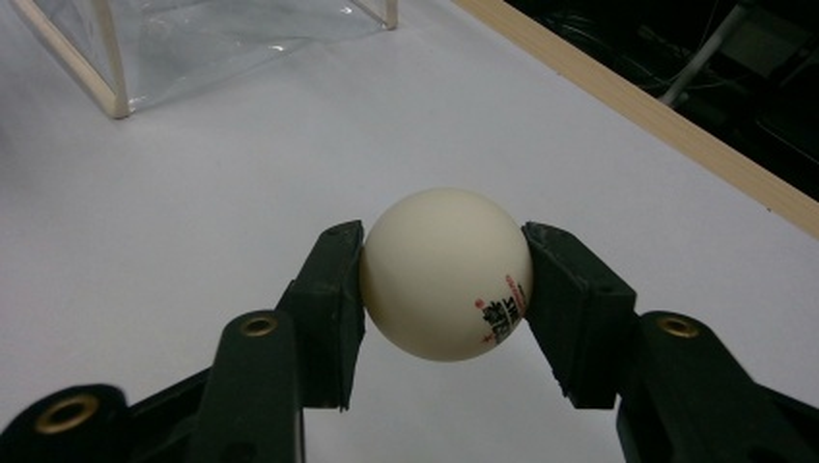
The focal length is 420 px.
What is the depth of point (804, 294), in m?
0.277
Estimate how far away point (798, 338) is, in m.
0.257
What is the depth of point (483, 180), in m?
0.291
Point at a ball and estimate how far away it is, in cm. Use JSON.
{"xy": [447, 272], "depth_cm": 7.9}
